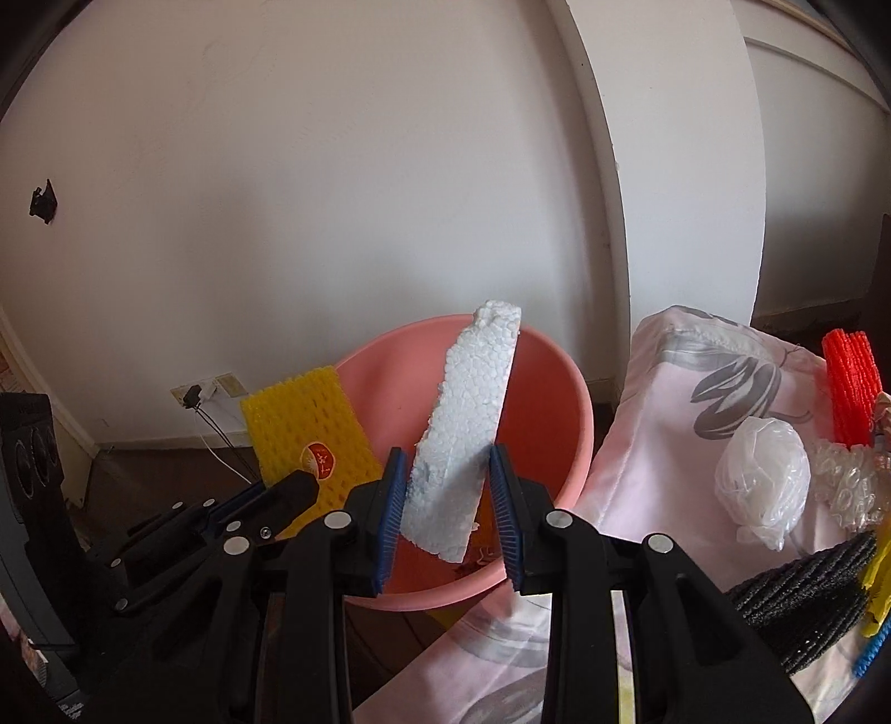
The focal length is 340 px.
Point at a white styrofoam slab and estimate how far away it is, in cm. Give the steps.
Position in the image: (464, 429)
Edge pixels: (429, 420), (495, 437)
Size in pixels = √((495 - 429)² + (437 - 420)²) = 68 px
Real size ≈ 2.5 cm
Distance = focal length × real size / size in pixels = 340 × 2.5 / 68 = 12.5 cm
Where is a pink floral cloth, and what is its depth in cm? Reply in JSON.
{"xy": [668, 390], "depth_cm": 19.0}
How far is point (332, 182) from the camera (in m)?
0.50
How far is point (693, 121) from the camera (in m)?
0.27
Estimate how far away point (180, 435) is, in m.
1.18
